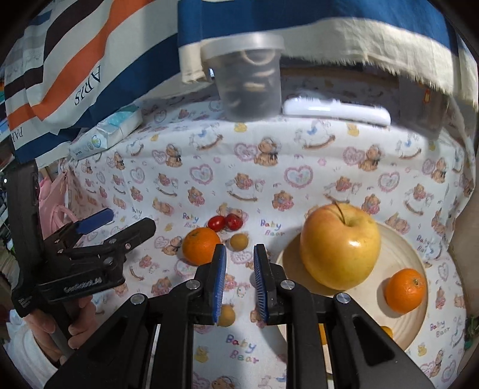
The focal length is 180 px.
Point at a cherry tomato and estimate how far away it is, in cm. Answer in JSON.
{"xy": [233, 222], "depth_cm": 25.6}
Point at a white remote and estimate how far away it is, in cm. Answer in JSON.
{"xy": [310, 107], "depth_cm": 18.5}
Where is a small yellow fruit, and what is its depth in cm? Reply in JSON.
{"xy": [227, 319], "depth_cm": 16.3}
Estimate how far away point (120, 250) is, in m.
0.114
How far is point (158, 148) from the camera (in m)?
0.242
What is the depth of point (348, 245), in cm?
13.0
